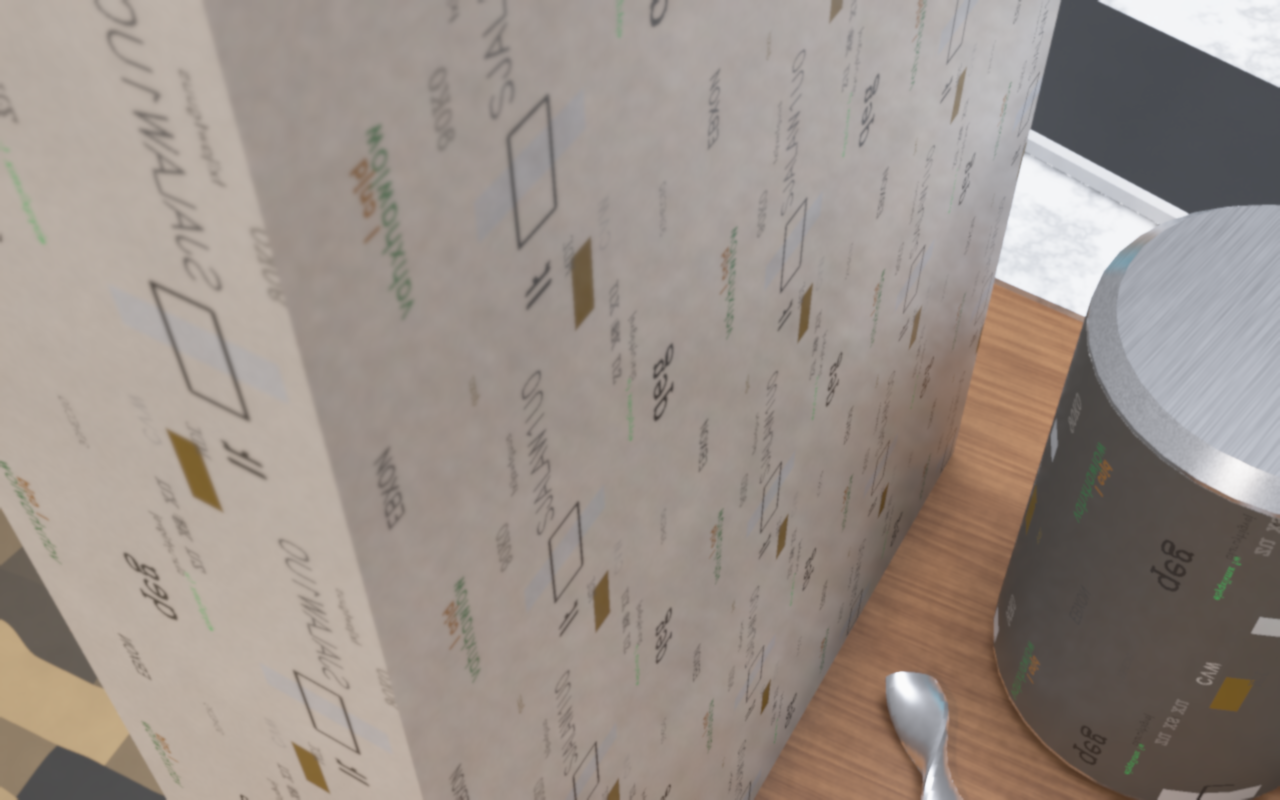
Please give distance of the point at (1021, 152) from the point at (1209, 717). [centimetres] No need to be exact. Answer in a sentence.
Answer:
The distance is about 12cm.
Is the point at (743, 71) out past 30cm from the camera?
Answer:
No.
Depth to the point at (250, 187), please. [centimetres] No need to be exact. Tell me briefly.
Answer:
Looks like 9cm.
I want to know how far the point at (1209, 717) is from the camera. [centimetres] No need to be exact. Answer in a sentence.
Answer:
Its depth is about 29cm.
Guess how far the point at (660, 403) is from the lens. [centimetres] No need to be exact. Tell me briefly.
Answer:
Around 17cm.
which one is more distant the point at (149, 775) or the point at (1021, 152)
Answer in a sentence.
Answer:
My answer is the point at (149, 775).
